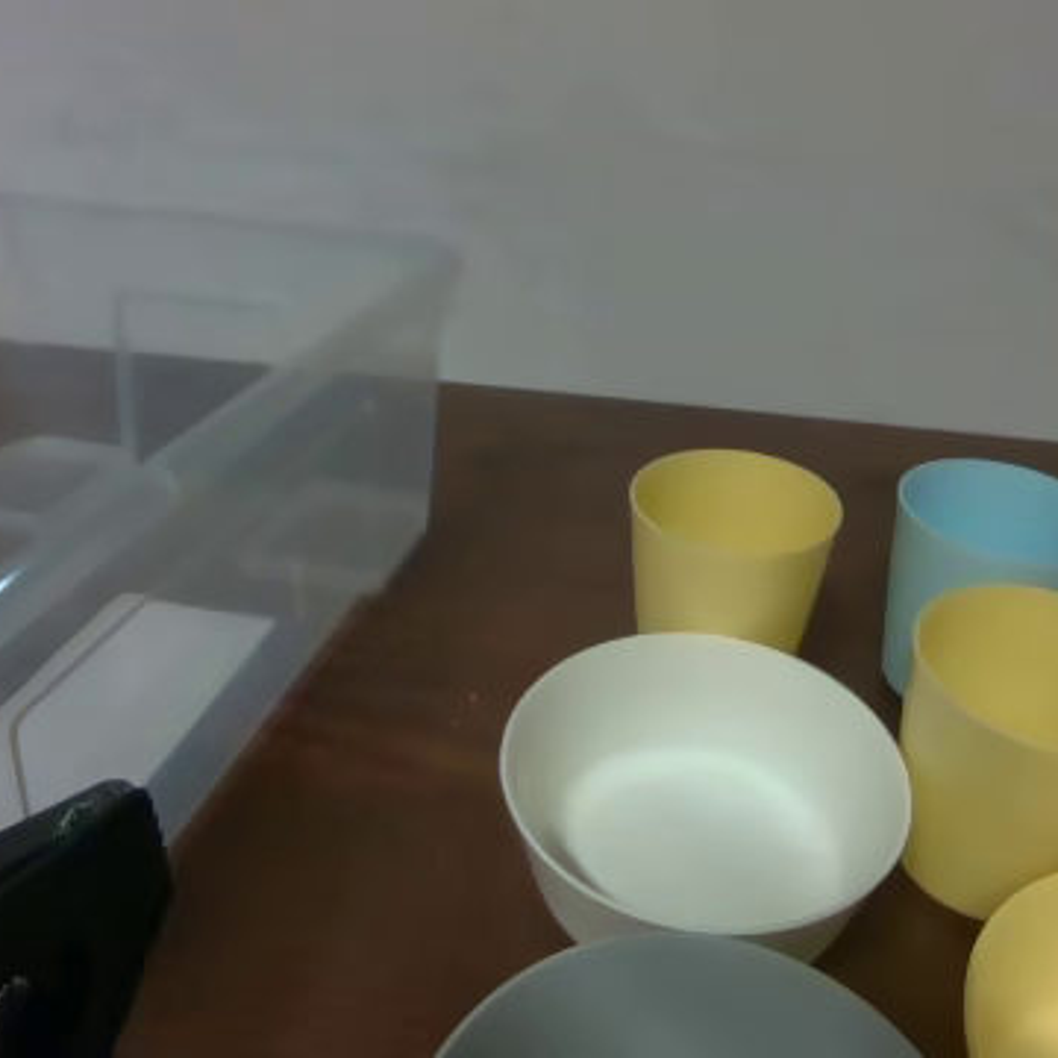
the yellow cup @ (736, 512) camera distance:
378 millimetres
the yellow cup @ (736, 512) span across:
66 millimetres
